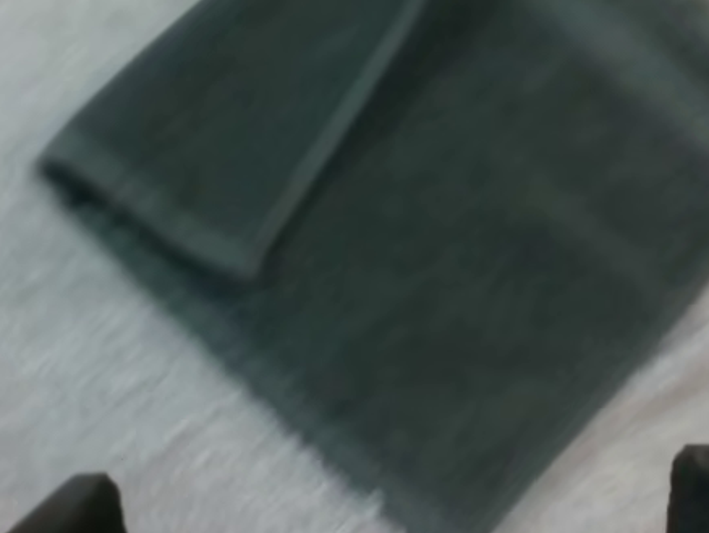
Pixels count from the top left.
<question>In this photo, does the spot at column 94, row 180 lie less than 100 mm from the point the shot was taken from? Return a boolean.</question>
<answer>false</answer>
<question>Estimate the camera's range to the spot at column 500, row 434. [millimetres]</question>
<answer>The depth is 319 mm.</answer>
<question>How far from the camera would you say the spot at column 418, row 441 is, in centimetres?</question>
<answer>Around 31.1 cm.</answer>
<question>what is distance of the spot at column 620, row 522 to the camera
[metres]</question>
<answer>Roughly 0.319 m.</answer>
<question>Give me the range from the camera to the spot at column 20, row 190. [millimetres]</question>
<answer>Roughly 309 mm.</answer>
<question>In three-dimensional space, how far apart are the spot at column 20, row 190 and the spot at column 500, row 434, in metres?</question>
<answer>Somewhere around 0.171 m.</answer>
